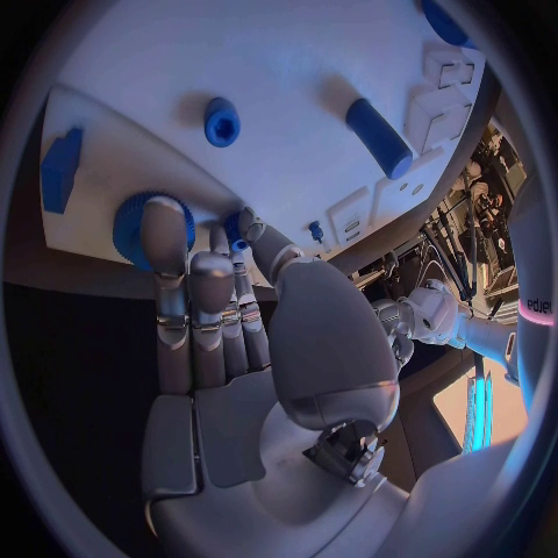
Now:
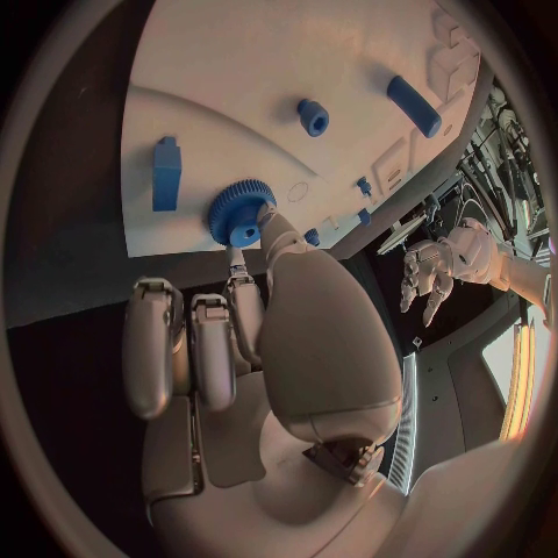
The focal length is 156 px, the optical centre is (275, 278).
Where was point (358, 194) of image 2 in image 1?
[309, 239]
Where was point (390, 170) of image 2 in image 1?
[347, 219]
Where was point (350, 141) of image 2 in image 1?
[295, 171]
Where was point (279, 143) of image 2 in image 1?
[186, 154]
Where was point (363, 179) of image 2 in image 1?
[315, 224]
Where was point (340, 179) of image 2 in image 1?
[285, 217]
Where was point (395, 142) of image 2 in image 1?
[357, 189]
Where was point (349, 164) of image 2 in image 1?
[297, 202]
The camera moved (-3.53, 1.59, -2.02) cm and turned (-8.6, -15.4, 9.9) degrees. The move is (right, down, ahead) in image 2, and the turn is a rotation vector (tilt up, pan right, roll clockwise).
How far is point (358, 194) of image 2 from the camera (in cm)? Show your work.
In image 1: (309, 239)
Lens distortion: too large to triangulate
Depth ≈ 20.0 cm
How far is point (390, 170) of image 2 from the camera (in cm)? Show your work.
In image 1: (347, 219)
Lens distortion: too large to triangulate
Depth ≈ 15.7 cm
